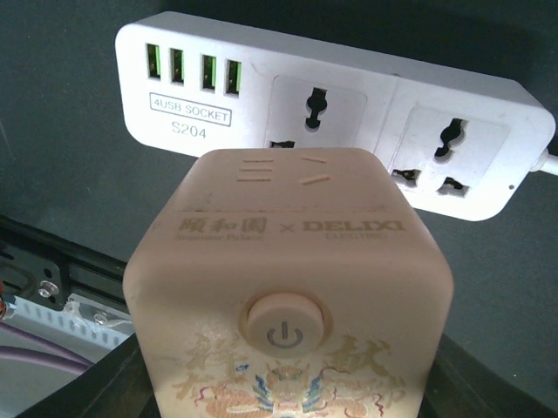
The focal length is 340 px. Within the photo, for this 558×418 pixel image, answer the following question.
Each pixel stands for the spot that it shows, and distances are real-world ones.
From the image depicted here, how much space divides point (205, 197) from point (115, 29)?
124 millimetres

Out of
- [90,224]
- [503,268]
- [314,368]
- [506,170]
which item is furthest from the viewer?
[90,224]

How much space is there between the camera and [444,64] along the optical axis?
133 millimetres

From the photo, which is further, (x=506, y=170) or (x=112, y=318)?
(x=112, y=318)

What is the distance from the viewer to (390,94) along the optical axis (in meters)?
0.11

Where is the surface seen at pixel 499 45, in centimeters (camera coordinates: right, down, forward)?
(8.3, -6.1, 12.6)

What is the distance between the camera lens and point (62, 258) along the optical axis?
0.835ft

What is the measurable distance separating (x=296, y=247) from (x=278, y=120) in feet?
0.27

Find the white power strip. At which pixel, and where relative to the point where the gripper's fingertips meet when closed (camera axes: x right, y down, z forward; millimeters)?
(392, 87), offset (36, -74, 17)

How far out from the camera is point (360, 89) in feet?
0.38

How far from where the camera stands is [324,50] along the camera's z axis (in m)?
0.12

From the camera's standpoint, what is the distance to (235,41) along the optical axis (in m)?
0.12

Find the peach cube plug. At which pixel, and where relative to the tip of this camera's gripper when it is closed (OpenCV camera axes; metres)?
(288, 261), offset (-0.001, -0.025, -0.040)

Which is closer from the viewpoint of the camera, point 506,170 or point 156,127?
point 506,170

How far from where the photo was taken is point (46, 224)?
0.795 ft

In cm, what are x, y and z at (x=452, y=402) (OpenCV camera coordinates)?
(3.4, 3.7, 6.4)

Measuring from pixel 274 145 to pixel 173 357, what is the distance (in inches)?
3.59

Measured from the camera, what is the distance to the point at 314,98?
12.4cm
